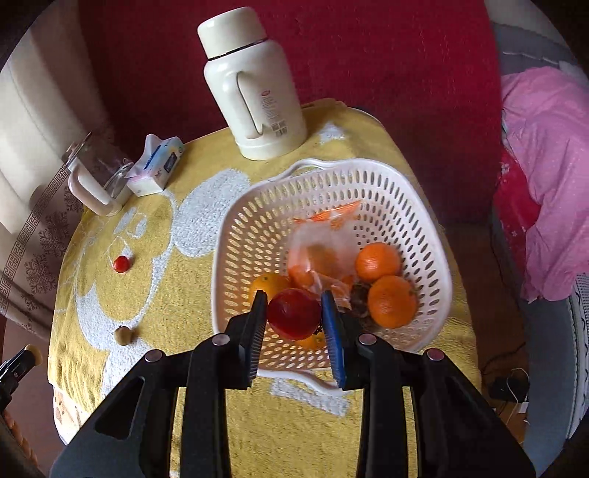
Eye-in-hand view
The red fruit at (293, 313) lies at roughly 112 millimeters from the camera.
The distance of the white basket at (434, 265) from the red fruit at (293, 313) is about 100 millimeters.
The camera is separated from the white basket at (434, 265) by 131 millimeters.
